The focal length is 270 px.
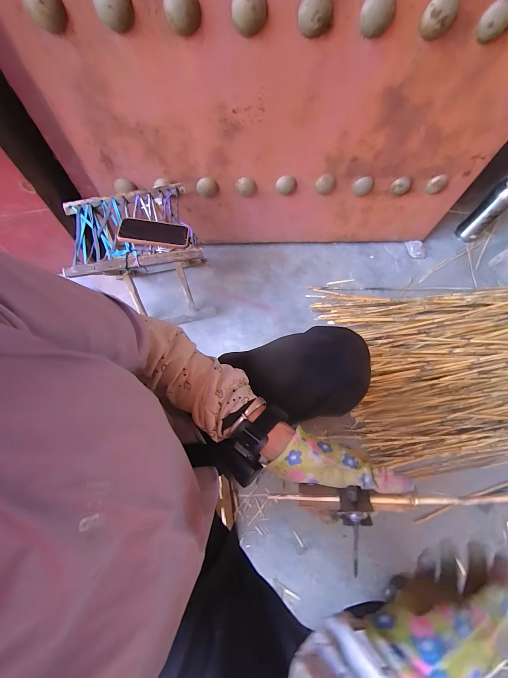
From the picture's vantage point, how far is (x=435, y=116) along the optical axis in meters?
0.663

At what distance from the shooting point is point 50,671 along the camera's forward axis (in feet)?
0.472

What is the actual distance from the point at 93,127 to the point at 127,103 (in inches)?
4.49

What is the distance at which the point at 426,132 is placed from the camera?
2.287 feet

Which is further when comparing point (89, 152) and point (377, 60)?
point (89, 152)

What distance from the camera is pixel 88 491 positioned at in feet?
0.580

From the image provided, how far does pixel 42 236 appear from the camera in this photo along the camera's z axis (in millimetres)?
833

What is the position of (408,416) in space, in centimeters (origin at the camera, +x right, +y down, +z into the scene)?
(43.6, 21.9, 77.6)

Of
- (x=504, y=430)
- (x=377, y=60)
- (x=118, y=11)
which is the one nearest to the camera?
(x=118, y=11)

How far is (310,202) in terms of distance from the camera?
2.932 ft

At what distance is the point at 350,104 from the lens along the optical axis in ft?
2.114

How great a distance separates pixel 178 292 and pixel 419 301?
0.837 metres

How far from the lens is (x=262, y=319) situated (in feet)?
3.125

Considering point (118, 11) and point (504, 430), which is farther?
point (504, 430)

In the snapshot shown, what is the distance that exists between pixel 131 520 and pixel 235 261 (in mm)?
952

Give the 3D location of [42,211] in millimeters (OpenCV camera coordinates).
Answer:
(-606, -365, 786)

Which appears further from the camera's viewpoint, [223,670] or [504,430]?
[504,430]

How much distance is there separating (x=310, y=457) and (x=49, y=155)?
3.038 ft

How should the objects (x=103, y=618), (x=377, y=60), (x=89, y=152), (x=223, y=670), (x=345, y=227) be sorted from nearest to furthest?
(x=103, y=618) → (x=223, y=670) → (x=377, y=60) → (x=89, y=152) → (x=345, y=227)

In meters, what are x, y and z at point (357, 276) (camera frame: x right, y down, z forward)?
(0.387, -0.235, 1.031)

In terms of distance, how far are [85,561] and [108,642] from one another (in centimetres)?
5.0

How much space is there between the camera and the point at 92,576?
6.95 inches

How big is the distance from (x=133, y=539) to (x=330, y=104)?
865mm
